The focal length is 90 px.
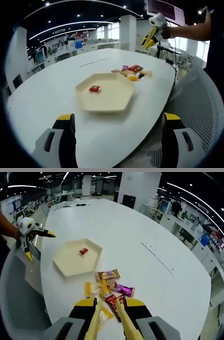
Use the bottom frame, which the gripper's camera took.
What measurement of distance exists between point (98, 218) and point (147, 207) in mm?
2658

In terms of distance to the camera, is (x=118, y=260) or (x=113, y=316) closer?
(x=113, y=316)

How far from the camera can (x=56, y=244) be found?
0.408 metres

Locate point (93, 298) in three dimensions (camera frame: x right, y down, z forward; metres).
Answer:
(-0.022, 0.052, 0.094)

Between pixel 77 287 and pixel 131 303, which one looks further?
pixel 77 287

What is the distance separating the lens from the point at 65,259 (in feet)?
1.120

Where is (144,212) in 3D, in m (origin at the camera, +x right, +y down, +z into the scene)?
(1.173, -1.587, 2.603)

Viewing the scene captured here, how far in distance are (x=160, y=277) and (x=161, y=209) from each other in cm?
235.5

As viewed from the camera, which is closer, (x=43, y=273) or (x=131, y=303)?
(x=131, y=303)

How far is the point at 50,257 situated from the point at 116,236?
400 mm

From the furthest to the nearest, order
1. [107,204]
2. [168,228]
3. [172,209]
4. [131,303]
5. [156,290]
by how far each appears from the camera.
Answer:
[172,209], [168,228], [107,204], [156,290], [131,303]

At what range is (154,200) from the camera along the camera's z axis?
188.6 centimetres

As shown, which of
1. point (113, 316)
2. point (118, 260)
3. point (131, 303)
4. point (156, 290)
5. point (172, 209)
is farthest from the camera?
point (172, 209)

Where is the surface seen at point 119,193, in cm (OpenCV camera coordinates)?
(28.5, -247.3, 269.2)

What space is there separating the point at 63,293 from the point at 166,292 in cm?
41.6

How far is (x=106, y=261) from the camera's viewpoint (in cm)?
37.2

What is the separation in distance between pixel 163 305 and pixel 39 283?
528mm

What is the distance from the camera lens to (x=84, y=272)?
0.940 feet

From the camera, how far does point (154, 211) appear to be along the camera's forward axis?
277.7 cm

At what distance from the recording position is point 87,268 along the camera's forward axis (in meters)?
0.328

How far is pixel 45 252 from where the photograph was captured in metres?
0.357

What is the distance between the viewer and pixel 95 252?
0.390 metres

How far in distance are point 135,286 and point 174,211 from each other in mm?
3845
